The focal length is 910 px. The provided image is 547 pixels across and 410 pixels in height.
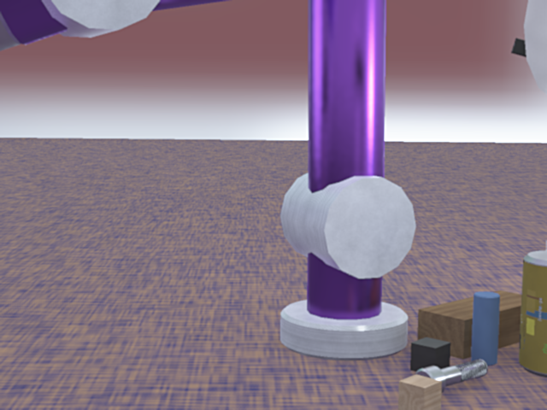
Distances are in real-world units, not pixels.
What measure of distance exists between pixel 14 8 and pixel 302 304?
0.45m

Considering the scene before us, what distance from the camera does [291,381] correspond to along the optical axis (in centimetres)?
82.4

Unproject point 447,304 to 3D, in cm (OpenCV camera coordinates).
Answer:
(18.4, 10.5, 96.0)

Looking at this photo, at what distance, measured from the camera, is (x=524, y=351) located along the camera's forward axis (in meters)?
0.86

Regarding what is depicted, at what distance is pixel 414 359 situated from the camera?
856mm

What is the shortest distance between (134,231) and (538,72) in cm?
126.6

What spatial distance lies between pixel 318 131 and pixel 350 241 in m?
0.11

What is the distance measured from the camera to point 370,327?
2.914 ft

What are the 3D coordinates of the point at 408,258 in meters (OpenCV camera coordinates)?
(0.218, 0.086, 1.456)

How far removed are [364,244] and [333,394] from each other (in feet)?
0.53

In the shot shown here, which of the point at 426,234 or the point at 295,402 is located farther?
the point at 426,234

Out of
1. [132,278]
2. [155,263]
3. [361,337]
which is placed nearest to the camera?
[361,337]

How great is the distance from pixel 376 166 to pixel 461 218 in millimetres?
1085

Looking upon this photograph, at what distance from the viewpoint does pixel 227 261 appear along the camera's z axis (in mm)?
1409

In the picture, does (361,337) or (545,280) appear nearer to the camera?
(545,280)

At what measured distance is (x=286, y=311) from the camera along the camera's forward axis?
943 millimetres

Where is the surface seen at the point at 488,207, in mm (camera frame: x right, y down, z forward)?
(505, 7, 2129)

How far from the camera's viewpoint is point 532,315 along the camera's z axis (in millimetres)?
844

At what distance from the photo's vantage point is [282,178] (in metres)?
2.84

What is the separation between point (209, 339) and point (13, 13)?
0.42 meters

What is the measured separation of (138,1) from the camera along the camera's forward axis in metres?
0.68

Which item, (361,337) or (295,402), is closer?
(295,402)

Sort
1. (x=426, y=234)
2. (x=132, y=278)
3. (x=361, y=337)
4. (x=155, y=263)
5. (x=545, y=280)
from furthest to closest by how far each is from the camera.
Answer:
(x=426, y=234)
(x=155, y=263)
(x=132, y=278)
(x=361, y=337)
(x=545, y=280)
